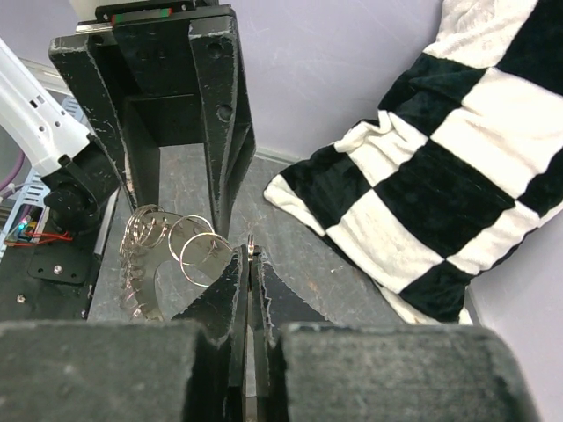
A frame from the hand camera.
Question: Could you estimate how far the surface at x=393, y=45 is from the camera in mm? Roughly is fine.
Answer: 684

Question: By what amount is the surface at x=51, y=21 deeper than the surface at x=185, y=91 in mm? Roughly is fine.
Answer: 390

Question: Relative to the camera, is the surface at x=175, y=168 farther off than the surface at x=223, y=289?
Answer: yes

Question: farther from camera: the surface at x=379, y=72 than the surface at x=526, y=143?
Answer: yes

